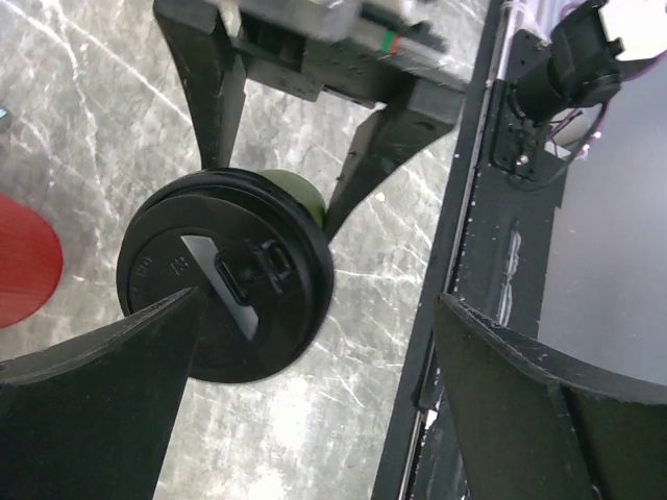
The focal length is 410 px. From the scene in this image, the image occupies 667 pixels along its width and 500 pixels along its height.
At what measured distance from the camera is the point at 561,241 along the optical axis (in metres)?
0.499

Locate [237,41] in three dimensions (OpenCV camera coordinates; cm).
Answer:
(-4.1, -9.1, 17.4)

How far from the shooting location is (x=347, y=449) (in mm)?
388

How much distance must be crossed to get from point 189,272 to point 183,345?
0.032 meters

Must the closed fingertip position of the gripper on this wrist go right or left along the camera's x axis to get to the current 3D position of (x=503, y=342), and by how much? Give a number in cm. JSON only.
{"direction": "right", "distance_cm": 4.7}

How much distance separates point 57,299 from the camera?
0.334 m

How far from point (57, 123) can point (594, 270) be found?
607 millimetres

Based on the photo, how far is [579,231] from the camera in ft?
1.676

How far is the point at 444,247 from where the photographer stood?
1.486 feet

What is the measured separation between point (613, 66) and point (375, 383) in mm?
372

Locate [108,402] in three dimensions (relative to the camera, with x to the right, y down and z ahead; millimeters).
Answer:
(-49, 33, 89)

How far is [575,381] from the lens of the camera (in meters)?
0.073

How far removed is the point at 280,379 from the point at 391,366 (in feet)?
0.371

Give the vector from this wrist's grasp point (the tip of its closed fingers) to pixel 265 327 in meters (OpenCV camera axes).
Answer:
(-0.020, 0.011, 0.007)

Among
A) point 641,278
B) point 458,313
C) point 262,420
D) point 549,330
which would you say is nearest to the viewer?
point 458,313

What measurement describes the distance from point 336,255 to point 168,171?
0.584 ft

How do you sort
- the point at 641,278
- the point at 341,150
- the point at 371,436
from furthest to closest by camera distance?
the point at 641,278, the point at 341,150, the point at 371,436

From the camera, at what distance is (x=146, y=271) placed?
0.158m

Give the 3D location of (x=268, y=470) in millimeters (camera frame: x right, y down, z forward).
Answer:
(-57, 195, 364)

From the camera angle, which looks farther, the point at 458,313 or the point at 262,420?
the point at 262,420

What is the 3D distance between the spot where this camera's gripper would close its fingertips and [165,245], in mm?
61

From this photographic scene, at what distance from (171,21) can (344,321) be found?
31.7 centimetres

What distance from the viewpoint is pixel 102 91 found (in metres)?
0.370

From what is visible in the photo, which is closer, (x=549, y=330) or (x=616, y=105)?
(x=549, y=330)

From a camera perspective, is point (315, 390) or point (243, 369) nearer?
point (243, 369)

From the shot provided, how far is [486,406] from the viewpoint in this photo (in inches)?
3.89

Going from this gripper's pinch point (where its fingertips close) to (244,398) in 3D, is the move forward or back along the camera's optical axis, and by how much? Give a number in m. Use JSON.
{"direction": "forward", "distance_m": 0.217}
